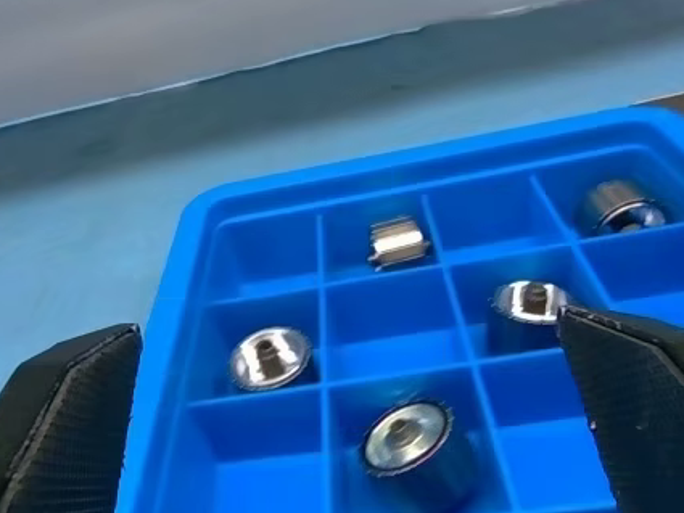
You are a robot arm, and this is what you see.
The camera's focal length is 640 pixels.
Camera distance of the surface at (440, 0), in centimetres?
62.9 centimeters
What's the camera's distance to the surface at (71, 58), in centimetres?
61.4 centimeters
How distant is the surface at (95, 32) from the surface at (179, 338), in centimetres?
47.2 centimeters
